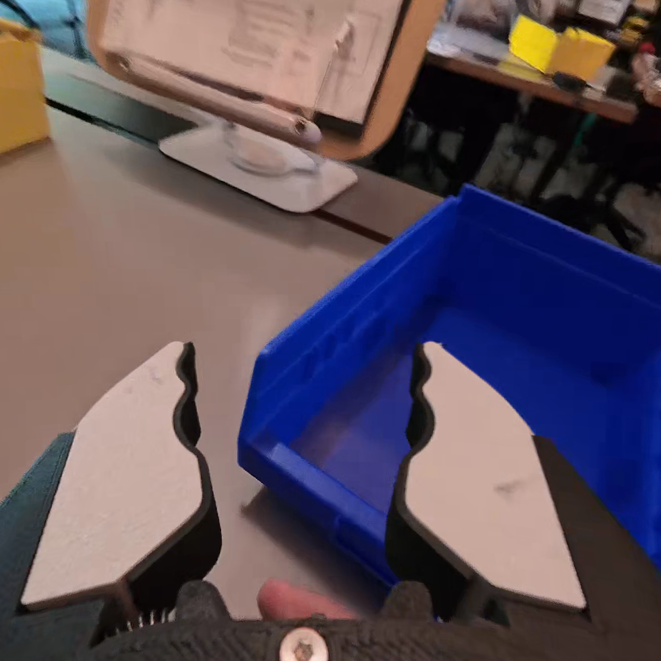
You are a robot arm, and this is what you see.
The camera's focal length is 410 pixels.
The point at (556, 304) vs the point at (617, 179): is the first one farther from the camera? (yes/no) Answer: no
Estimate the distance between the camera and the white stand at pixel (264, 13). Answer: ~39.5 centimeters
Distance of the empty blue bin at pixel (555, 262) relative to the white stand at pixel (264, 13)? Answer: ~33.6 centimeters
the depth at the point at (362, 427)? Answer: ~28.6 centimeters
Kindly provide the distance between the point at (32, 168) and the point at (362, 427). Answer: ~45.2 centimeters
